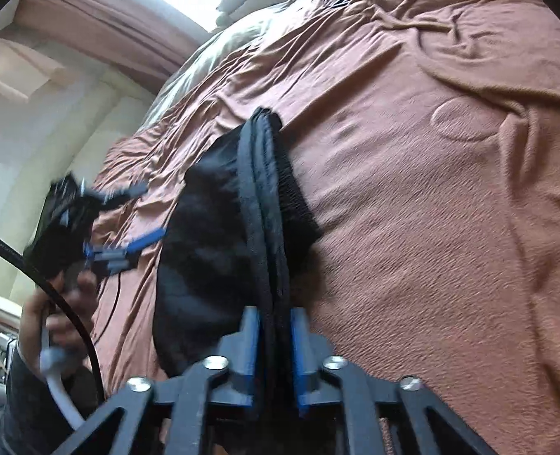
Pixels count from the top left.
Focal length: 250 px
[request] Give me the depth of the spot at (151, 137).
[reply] I'd estimate 94.4 cm.
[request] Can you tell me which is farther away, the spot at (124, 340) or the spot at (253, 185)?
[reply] That's the spot at (124, 340).
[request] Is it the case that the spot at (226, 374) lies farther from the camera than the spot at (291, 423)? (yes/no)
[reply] no
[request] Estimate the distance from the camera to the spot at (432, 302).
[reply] 11.5 cm from the camera.
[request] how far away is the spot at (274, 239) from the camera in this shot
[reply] Estimated at 13.5 cm.
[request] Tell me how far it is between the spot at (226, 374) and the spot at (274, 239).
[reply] ~7.5 cm
